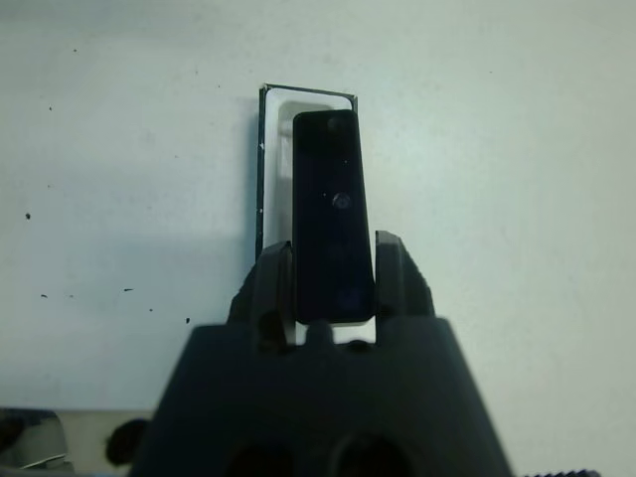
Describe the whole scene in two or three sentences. A dark gripper reaches in from the bottom of the view, with a glossy black rectangular object between its two jaws. The object is over a narrow, open, white-lined box on a pale surface. A few small dark specks are scattered on the left side of the surface.
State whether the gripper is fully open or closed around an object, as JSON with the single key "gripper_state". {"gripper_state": "closed around an object"}
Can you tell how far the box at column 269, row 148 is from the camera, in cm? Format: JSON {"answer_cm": 14.0}
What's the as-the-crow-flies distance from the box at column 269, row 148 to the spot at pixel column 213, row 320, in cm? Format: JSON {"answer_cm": 9.0}
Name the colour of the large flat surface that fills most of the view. White or pale grey
